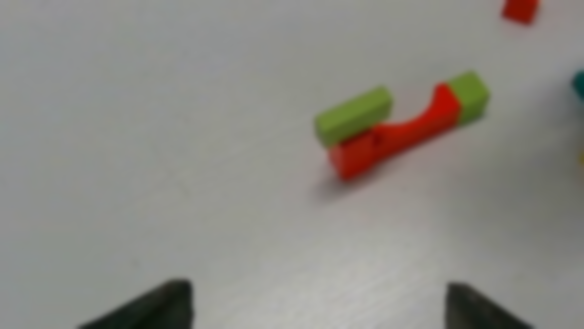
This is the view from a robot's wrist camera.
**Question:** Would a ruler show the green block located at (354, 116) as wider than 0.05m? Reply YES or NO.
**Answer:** NO

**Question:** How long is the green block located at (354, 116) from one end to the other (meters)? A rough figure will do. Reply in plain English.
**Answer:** A ruler laid along the green block located at (354, 116) would read about 0.05m.

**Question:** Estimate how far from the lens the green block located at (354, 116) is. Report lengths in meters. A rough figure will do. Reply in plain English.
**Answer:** The green block located at (354, 116) has a depth from the camera of 0.32m.

